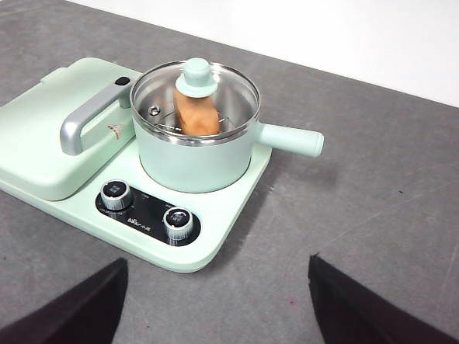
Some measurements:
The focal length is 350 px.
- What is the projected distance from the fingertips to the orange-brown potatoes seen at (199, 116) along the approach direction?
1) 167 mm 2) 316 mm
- 2) 316 mm
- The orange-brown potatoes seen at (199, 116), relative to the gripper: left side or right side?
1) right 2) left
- 2) left
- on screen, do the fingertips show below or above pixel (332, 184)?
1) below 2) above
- 1) below
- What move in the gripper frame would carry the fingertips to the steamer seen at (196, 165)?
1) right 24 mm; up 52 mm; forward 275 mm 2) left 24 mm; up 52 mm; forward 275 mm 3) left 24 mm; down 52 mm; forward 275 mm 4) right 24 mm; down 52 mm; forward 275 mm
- 3) left 24 mm; down 52 mm; forward 275 mm
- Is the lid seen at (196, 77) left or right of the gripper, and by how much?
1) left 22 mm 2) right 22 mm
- 1) left 22 mm
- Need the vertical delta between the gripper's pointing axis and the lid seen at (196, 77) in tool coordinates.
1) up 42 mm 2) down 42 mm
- 1) up 42 mm
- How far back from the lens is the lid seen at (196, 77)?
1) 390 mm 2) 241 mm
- 1) 390 mm
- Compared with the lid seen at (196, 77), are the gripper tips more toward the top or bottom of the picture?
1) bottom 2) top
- 1) bottom
